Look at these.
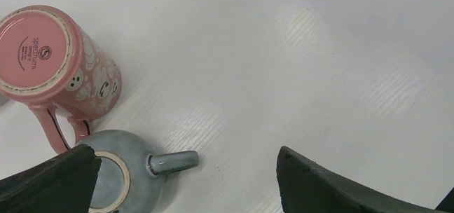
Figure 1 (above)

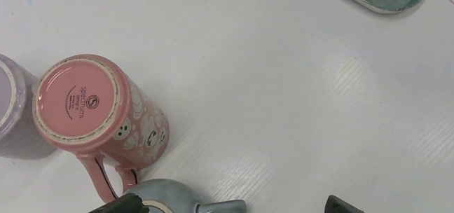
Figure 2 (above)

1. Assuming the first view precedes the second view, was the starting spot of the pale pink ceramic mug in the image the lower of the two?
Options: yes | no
no
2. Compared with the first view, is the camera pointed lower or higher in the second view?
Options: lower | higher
higher
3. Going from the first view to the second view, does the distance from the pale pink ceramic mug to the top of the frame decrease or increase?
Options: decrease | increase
increase
